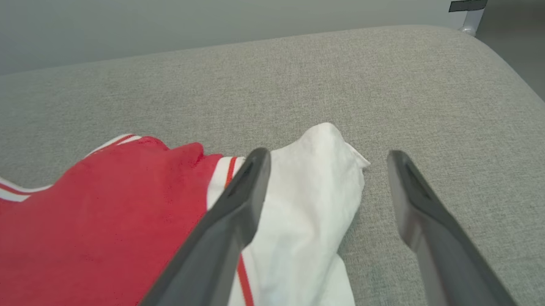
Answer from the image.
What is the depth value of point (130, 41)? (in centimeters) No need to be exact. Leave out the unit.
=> 56
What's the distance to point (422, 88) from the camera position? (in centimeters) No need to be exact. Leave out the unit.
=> 25
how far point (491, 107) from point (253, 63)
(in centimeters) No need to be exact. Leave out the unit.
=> 23
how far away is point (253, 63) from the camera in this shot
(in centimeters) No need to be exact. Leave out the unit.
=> 31
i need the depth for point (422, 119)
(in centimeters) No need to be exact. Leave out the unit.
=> 23
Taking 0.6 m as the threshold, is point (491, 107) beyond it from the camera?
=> No
